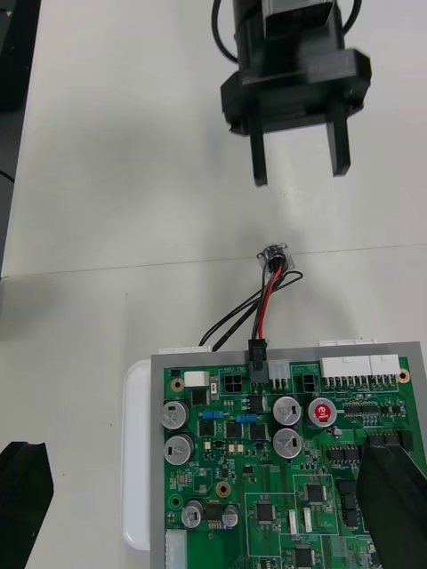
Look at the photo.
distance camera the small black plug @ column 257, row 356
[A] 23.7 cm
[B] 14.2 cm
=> A
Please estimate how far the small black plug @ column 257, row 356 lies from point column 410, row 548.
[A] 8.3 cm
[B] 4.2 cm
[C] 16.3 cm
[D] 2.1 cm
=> C
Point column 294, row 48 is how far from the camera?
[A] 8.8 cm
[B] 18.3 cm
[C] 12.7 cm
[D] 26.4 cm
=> D
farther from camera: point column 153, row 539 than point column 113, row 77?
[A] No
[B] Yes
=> A
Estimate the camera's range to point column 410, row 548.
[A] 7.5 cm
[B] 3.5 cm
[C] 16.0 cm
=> A
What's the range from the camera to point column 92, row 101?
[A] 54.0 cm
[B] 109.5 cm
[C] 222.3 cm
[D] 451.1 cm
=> A
